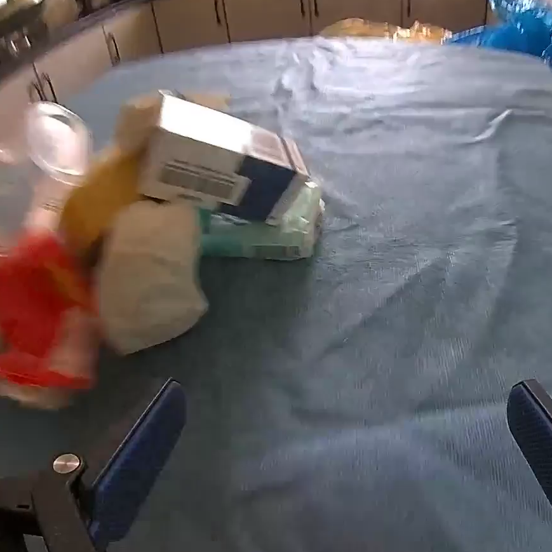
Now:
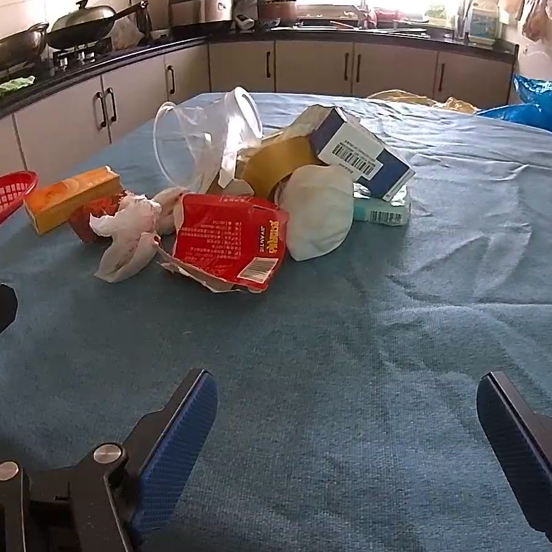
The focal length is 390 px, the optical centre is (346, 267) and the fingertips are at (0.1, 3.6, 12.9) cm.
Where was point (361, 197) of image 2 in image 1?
[232, 226]
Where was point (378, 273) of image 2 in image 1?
[251, 368]
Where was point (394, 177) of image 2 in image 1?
[275, 192]
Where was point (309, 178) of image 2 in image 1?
[123, 234]
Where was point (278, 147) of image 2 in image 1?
[100, 180]
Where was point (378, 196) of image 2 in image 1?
[260, 219]
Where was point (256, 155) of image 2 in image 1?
[74, 197]
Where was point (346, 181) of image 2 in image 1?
[180, 229]
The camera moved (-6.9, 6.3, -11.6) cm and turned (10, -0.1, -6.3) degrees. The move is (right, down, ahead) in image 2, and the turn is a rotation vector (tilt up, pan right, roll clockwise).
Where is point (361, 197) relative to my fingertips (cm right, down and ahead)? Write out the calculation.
In image 1: (232, 226)
Lens distortion: small
Corrected for the turn = (232, 226) rotated by (-10, 0.1, 6.3) degrees = (235, 282)
Disparity in x = 235 - 361 = -126 px
Pixels from centre = 235 - 346 = -111 px
Depth = (focal length * move right - pixels from centre * move ahead) / disparity = (390 * (-6.9) - (-111) * (-11.6)) / (-126) = (-2691 - 1287.6) / (-126) = -3978.6 / (-126) = 31.6 cm
Right of the camera = (x - centre x) * depth / focal length = (361 - 346) * 31.6 / 390 = 1.2 cm
Down from the camera = (y - centre y) * depth / focal length = (197 - 267) * 31.6 / 390 = -5.7 cm
From the fingertips = (right, down, depth) - fingertips = (1.2, -5.7, 31.6) - (0.1, 3.6, 12.9) = (1.1, -9.3, 18.7) cm
Would the fingertips close on that exact spot? no
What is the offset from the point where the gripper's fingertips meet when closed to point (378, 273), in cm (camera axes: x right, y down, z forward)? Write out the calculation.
In image 1: (251, 368)
Lens distortion: small
Corrected for the turn = (251, 368) rotated by (-10, 0.1, 6.3) degrees = (231, 433)
Disparity in y = 433 - 273 = 160 px
Pixels from centre = 433 - 267 = 166 px
Depth = (focal length * move down - pixels from centre * move ahead) / disparity = (390 * 6.3 - 166 * (-11.6)) / 160 = (2457 - (-1925.6)) / 160 = 4382.6 / 160 = 27.4 cm
Right of the camera = (x - centre x) * depth / focal length = (378 - 346) * 27.4 / 390 = 2.2 cm
Down from the camera = (y - centre y) * depth / focal length = (273 - 267) * 27.4 / 390 = 0.4 cm
From the fingertips = (right, down, depth) - fingertips = (2.2, 0.4, 27.4) - (0.1, 3.6, 12.9) = (2.1, -3.2, 14.5) cm
Would the fingertips close on that exact spot? no
